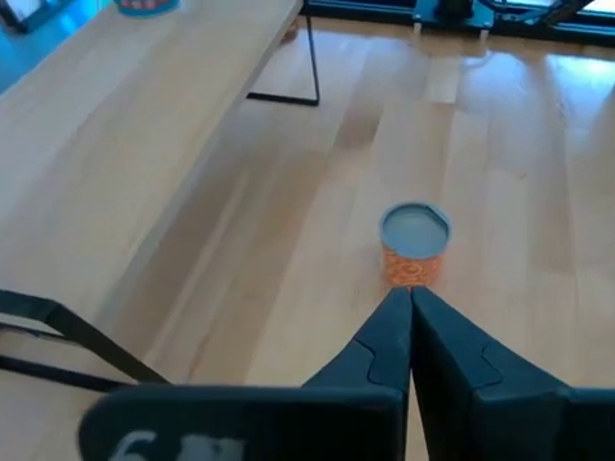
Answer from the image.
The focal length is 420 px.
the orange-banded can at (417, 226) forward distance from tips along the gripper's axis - 27 centimeters
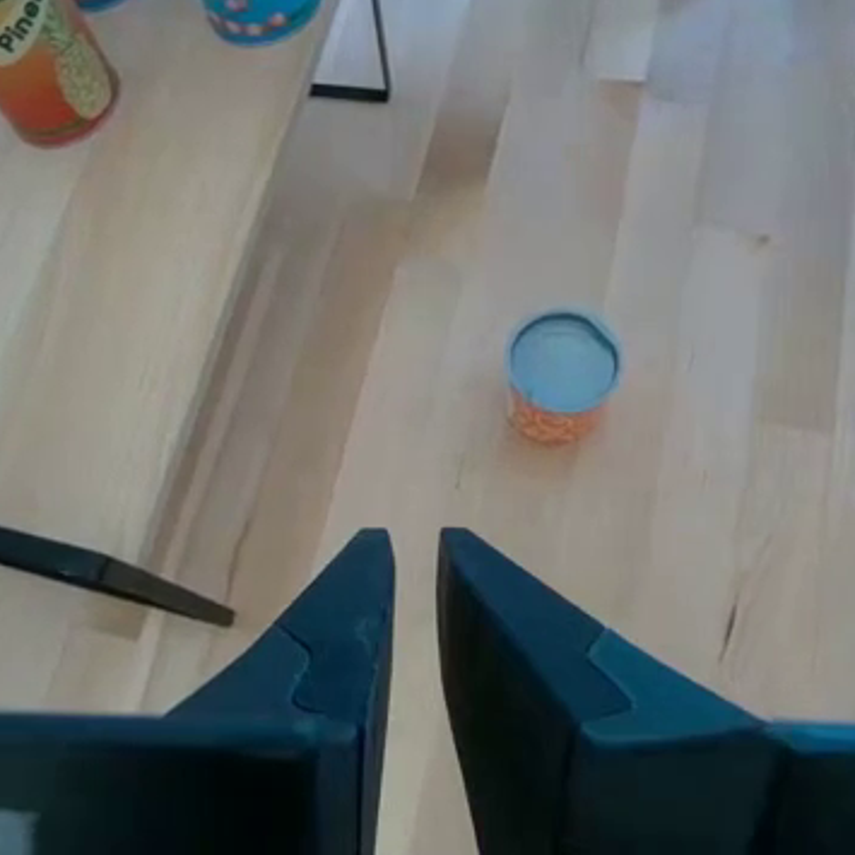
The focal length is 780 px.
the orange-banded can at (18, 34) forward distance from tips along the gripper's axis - 31 centimeters
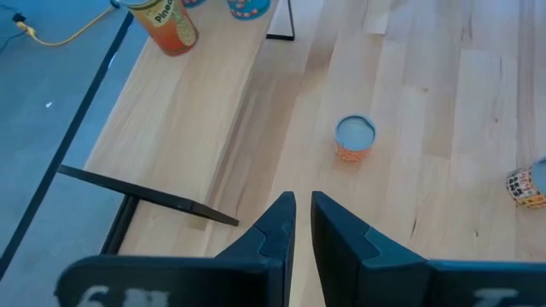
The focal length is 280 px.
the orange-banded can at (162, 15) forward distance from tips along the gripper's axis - 31 centimeters
